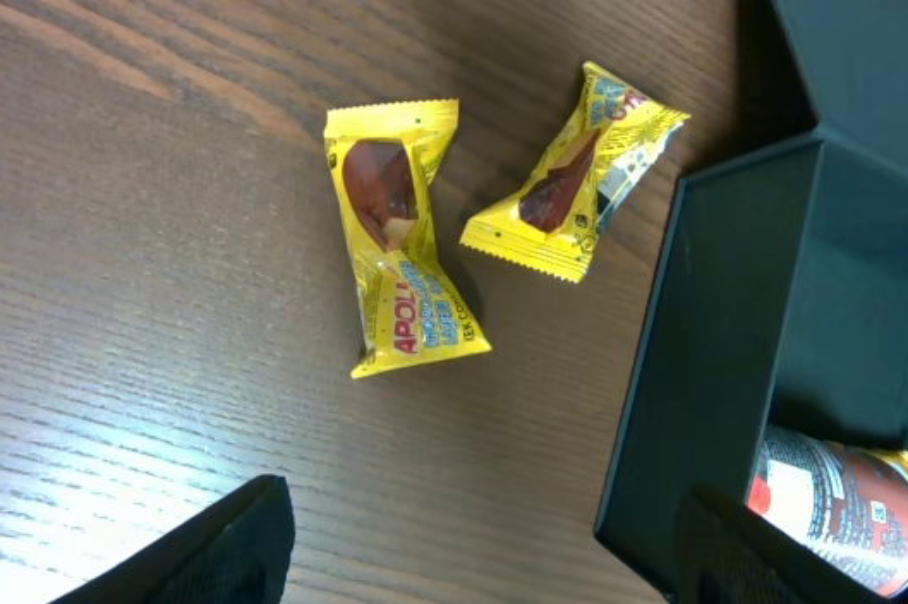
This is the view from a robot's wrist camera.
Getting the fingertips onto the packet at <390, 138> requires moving 3.4 cm to the left, 3.7 cm up and 15.1 cm forward.
